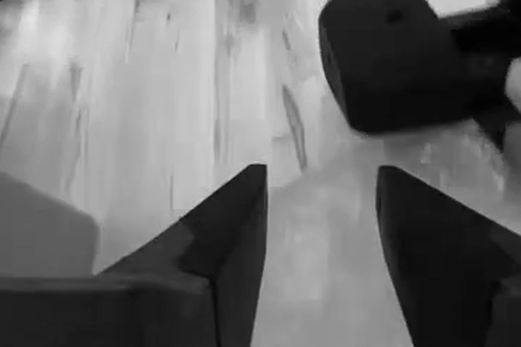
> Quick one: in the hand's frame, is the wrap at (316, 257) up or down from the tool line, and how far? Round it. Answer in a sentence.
In tool coordinates, the vertical delta from the gripper's pointing axis to the wrap at (316, 257) is 12 cm down.
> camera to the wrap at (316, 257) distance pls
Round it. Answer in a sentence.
The distance between the camera and the wrap at (316, 257) comes out to 28 cm.
